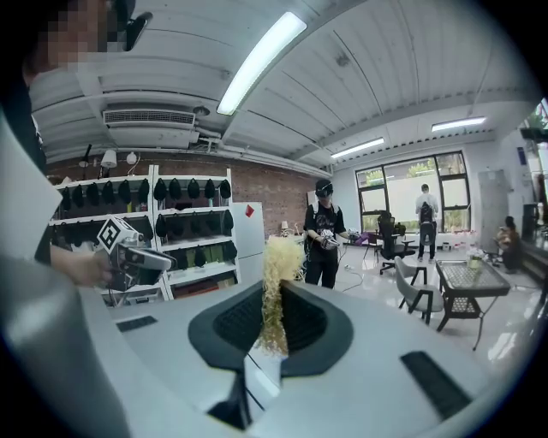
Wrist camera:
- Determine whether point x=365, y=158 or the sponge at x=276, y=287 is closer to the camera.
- the sponge at x=276, y=287
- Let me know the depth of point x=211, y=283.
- about 1.80 metres
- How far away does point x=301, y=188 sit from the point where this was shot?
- about 3.78 metres
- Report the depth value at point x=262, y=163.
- about 2.94 metres
